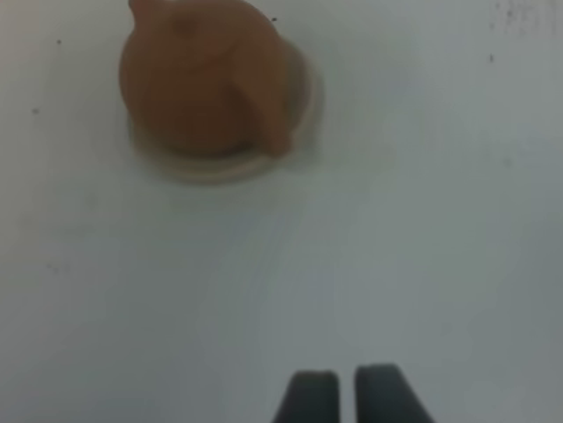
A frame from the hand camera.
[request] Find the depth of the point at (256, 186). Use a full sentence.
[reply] The range from the camera to the point at (256, 186) is 44.2 cm.
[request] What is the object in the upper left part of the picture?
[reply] It is a brown teapot.
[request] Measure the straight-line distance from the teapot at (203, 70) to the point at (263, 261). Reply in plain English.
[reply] Straight-line distance, the teapot at (203, 70) to the point at (263, 261): 10.3 cm.
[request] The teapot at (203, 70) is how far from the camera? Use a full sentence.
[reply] The camera is separated from the teapot at (203, 70) by 43.0 cm.
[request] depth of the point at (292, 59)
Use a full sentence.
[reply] The picture puts the point at (292, 59) at a depth of 48.7 cm.
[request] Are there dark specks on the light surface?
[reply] Yes, a few small ones.
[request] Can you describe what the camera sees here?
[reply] A brown, rounded teapot with a spout sits on a pale round base near the top left of a light-coloured surface. The surface has some small dark specks and marks on it and is otherwise mostly empty. Two dark gripper fingers show at the bottom edge.
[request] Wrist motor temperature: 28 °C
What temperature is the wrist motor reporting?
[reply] The wrist motor is reporting 28 °C.
